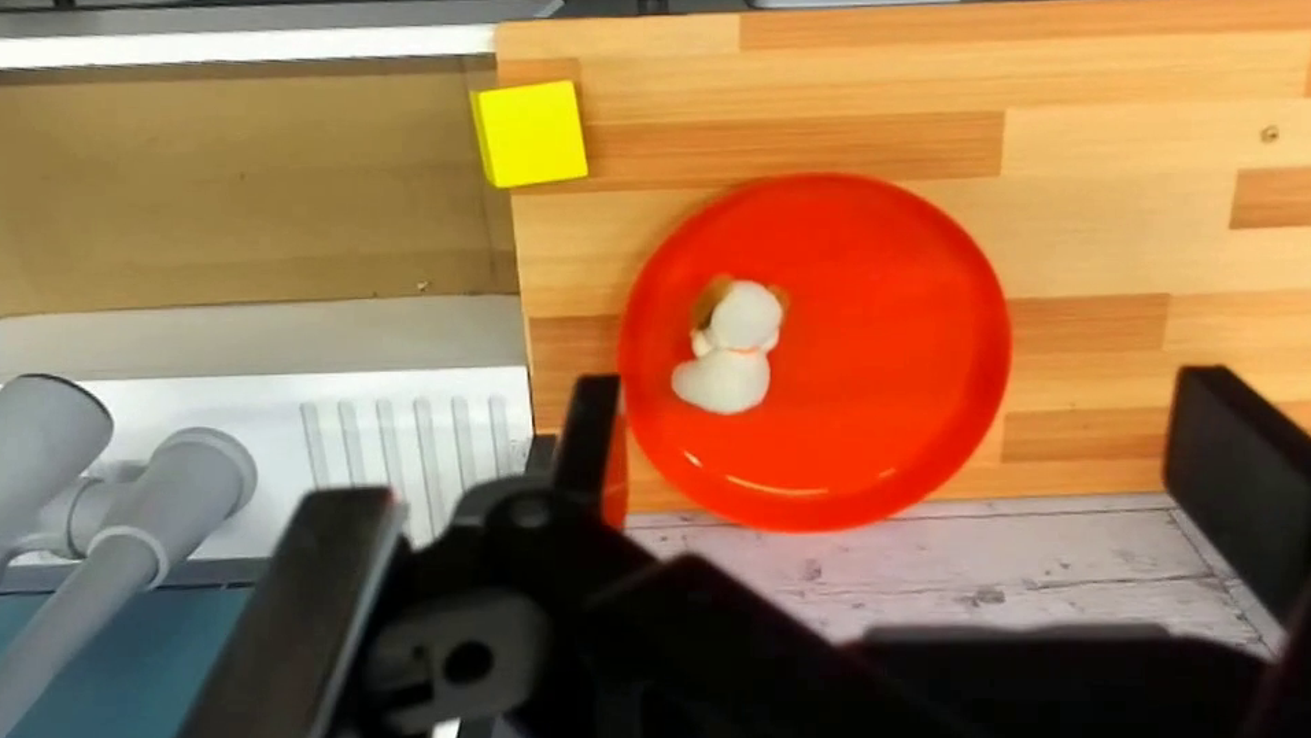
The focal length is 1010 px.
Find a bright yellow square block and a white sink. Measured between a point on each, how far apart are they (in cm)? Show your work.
Bright yellow square block: pixel (535, 135), depth: about 42.4 cm
White sink: pixel (181, 48), depth: about 45.1 cm
Offset across the image: about 16.9 cm
Depth offset = 45.1 - 42.4 = 2.7 cm
Distance = sqrt(offset across the image^2 + depth offset^2) = sqrt(16.9^2 + 2.7^2) = 17.1 cm
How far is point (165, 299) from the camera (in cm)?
58.1
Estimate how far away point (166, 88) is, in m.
0.52
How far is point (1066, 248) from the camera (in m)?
0.47
